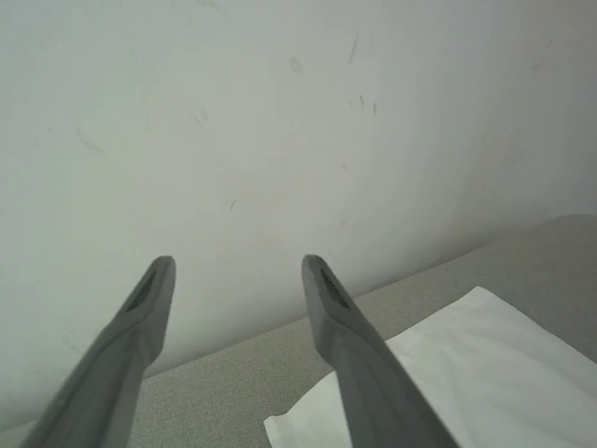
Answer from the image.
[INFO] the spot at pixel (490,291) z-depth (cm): 41
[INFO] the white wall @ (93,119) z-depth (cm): 25
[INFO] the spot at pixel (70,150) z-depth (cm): 25
